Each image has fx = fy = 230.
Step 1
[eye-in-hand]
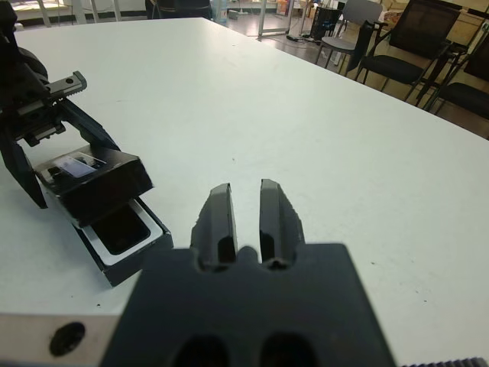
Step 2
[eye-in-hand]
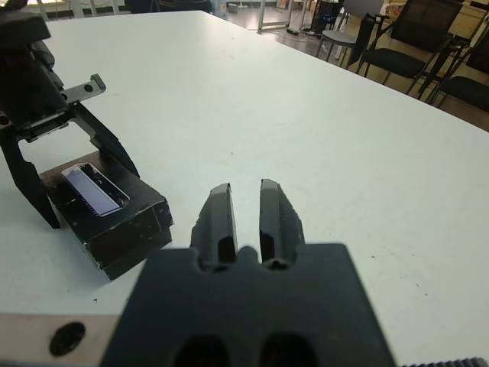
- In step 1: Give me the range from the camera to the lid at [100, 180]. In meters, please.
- Close to 0.152 metres.
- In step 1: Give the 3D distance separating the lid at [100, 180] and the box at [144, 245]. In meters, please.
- My estimate is 0.053 metres.
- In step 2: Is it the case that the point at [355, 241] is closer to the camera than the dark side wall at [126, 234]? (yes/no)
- No
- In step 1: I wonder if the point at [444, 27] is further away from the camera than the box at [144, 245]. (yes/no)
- Yes
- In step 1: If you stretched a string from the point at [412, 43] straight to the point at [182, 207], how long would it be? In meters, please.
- 2.739 metres
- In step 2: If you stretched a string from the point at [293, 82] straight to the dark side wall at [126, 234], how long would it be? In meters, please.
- 0.439 metres or so.
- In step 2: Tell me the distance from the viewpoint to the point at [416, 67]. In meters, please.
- Depth: 1.842 metres.
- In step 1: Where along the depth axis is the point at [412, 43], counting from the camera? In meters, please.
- It's 2.018 metres away.
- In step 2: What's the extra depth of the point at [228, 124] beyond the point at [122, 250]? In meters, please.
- 0.170 metres farther.
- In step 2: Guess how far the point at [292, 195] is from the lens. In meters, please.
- About 0.241 metres.
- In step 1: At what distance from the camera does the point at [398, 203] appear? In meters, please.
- Looks like 0.266 metres.
